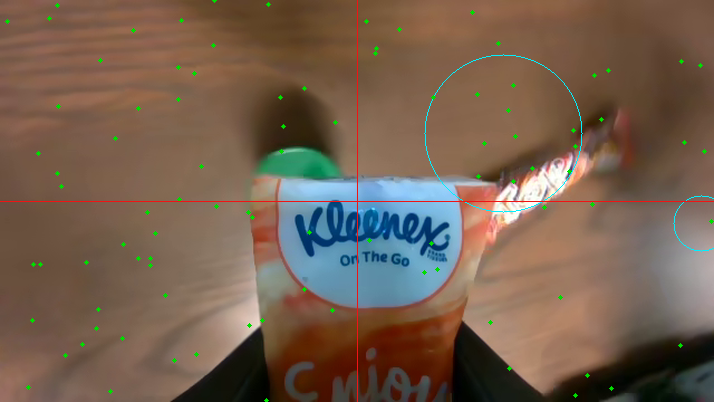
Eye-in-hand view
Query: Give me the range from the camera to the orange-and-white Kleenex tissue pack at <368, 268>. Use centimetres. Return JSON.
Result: {"value_cm": 6.5}
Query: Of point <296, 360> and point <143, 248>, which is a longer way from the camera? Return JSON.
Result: {"value": "point <143, 248>"}
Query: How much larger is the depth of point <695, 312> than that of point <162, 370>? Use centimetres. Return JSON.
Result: {"value_cm": 9.1}
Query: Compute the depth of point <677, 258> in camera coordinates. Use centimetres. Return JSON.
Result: {"value_cm": 39.6}
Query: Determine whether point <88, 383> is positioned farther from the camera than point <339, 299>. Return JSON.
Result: {"value": true}
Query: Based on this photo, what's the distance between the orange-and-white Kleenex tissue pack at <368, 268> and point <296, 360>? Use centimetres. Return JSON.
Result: {"value_cm": 2.3}
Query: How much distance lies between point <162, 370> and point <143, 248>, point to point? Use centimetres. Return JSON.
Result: {"value_cm": 11.1}
